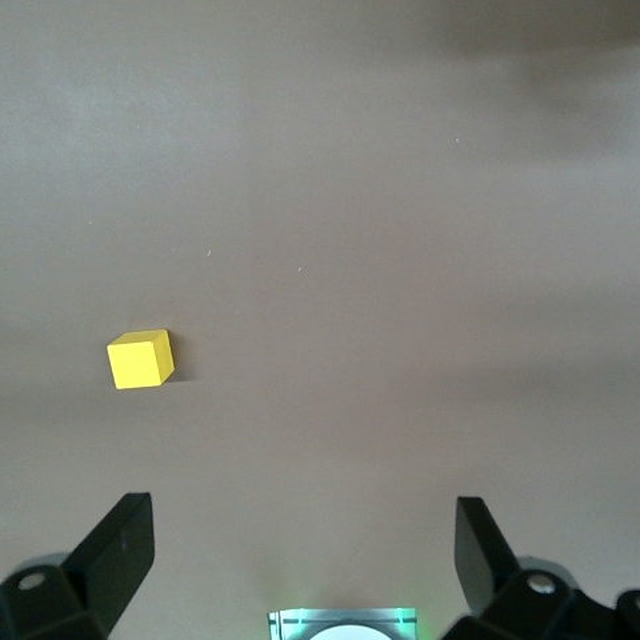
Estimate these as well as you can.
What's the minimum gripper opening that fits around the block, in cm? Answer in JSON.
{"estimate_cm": 6.5}

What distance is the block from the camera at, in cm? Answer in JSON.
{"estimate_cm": 54.0}

